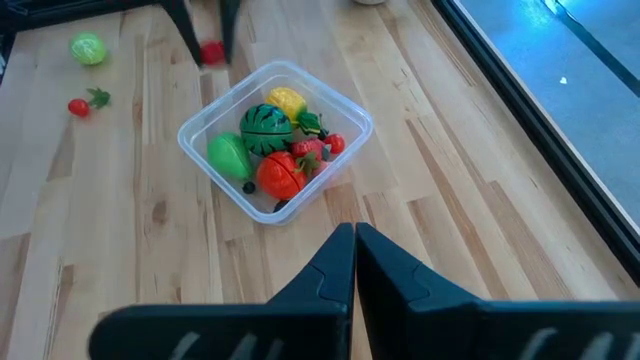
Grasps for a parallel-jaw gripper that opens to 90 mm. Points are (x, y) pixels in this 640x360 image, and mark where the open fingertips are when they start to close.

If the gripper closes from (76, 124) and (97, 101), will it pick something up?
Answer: Yes

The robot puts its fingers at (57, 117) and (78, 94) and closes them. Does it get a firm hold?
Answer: No

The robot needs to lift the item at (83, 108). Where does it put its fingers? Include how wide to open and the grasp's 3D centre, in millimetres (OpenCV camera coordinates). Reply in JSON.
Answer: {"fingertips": [[70, 121], [96, 102]], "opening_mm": 43, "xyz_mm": [-345, -100, 464]}

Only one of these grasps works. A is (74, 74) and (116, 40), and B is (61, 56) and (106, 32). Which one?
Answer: A

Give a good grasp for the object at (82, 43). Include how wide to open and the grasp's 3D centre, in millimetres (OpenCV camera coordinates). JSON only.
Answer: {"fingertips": [[68, 71], [119, 42]], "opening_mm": 87, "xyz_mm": [-363, -197, 511]}

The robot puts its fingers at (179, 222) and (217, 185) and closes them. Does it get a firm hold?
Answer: No

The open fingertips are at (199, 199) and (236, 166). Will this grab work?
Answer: Yes

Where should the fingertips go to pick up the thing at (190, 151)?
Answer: [[208, 191], [228, 174]]

